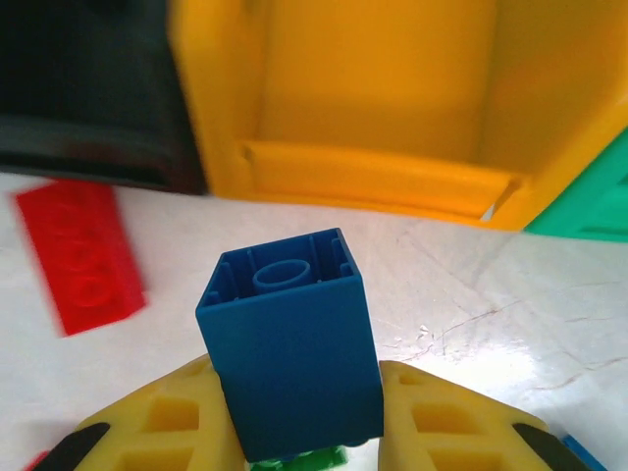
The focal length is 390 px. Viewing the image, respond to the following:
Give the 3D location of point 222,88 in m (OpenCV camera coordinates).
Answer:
(-0.024, -0.042, 0.109)

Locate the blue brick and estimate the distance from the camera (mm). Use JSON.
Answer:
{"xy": [289, 353], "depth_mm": 73}

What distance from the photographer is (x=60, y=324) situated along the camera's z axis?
0.160 metres

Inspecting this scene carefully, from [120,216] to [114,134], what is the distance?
0.057 m

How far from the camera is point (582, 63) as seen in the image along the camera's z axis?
10.9 centimetres

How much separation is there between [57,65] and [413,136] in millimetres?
144

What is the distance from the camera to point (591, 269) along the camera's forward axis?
0.182 m

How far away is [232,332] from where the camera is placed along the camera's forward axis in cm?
7.2

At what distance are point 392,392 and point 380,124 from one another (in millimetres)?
129

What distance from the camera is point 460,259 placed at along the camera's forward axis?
0.598 feet

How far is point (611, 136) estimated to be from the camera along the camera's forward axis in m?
0.106

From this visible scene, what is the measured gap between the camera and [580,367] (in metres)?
0.189

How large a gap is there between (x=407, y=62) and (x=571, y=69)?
0.230ft

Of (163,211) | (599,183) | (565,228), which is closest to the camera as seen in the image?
(599,183)

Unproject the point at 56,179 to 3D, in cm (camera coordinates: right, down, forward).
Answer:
(-10.0, -2.3, 15.1)

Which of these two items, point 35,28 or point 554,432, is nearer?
point 35,28

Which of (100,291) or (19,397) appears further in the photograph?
(19,397)

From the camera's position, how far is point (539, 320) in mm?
186
